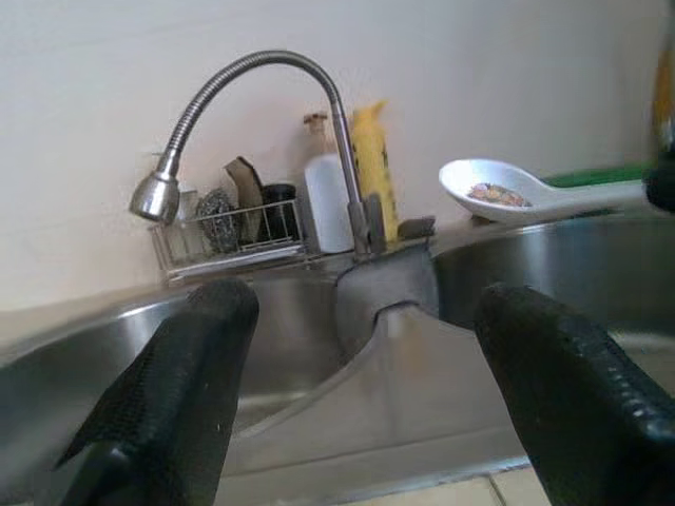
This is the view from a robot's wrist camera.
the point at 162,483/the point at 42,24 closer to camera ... point at 162,483
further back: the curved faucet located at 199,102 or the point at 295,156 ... point at 295,156
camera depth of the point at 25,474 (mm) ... 391
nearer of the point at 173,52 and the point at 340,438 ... point at 340,438
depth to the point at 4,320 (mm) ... 578
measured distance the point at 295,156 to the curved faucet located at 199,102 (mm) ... 212
